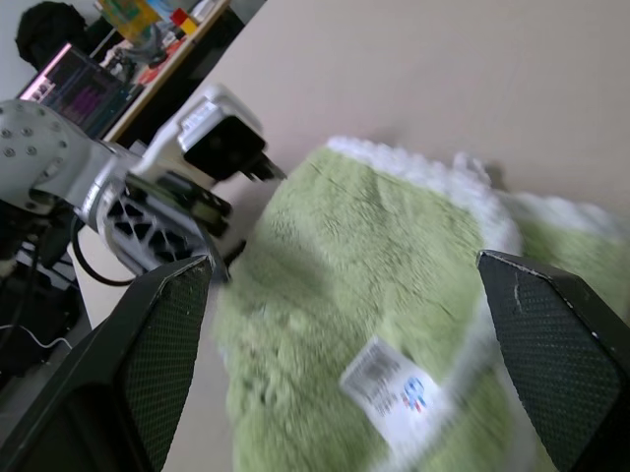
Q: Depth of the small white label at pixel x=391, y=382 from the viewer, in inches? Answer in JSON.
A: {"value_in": 5.2}
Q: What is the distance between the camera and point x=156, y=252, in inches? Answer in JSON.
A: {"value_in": 8.0}
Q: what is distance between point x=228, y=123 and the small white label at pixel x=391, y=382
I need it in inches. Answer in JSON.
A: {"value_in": 6.5}
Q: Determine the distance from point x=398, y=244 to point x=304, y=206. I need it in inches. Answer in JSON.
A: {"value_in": 2.6}
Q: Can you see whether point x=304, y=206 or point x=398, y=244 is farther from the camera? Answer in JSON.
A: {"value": "point x=304, y=206"}
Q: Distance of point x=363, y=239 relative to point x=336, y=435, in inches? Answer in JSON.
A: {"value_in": 3.2}
